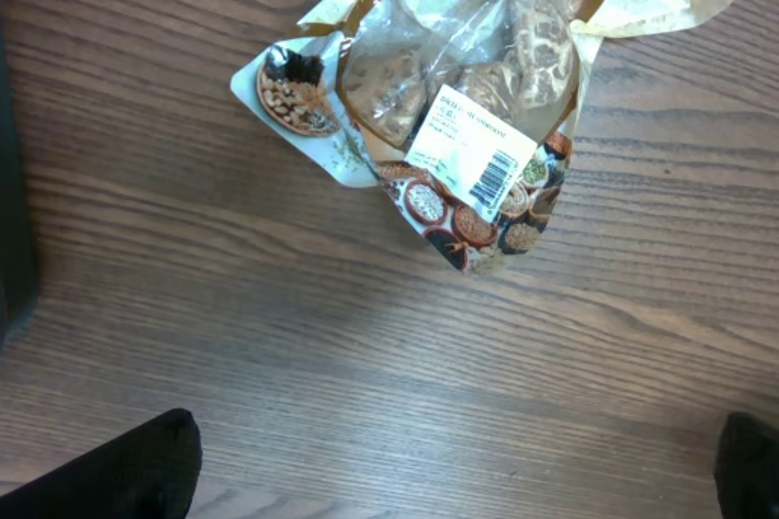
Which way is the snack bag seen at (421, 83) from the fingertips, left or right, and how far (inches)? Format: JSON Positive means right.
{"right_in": -0.5}
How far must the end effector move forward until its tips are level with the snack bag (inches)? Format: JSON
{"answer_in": 5.5}
